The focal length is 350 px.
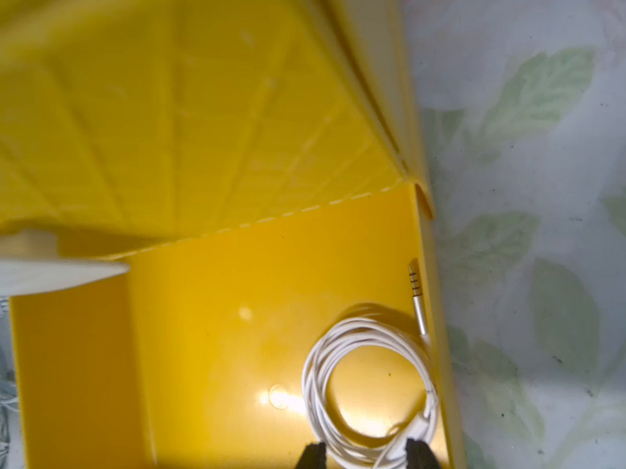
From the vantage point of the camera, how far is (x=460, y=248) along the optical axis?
0.504ft

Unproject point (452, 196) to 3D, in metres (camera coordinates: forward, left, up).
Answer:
(0.157, -0.066, 0.016)

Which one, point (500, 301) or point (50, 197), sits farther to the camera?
point (500, 301)

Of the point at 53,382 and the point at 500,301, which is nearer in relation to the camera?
the point at 500,301

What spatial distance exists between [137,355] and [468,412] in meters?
0.186

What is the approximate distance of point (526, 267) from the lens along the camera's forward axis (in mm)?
141

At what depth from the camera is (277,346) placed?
18.4 centimetres

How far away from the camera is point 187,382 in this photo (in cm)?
20.4

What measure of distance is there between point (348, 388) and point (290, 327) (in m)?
0.041

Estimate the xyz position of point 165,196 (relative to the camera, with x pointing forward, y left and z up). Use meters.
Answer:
(0.074, 0.028, 0.007)

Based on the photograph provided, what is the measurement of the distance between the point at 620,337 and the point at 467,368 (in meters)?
0.062

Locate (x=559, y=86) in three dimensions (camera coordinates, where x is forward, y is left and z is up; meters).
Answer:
(0.143, -0.108, 0.060)

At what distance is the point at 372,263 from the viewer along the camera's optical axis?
0.165m

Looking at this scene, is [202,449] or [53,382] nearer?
[53,382]

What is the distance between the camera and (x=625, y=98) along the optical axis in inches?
5.22

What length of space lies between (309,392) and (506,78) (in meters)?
0.167

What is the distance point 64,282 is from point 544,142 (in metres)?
0.182

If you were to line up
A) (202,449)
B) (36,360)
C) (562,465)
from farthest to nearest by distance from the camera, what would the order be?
1. (202,449)
2. (36,360)
3. (562,465)

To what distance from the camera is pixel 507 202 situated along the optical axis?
0.483 feet

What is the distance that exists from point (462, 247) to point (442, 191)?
2.6cm

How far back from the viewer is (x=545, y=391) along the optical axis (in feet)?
0.438

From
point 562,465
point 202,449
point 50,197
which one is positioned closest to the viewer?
point 50,197

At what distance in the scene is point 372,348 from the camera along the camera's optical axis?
0.162m
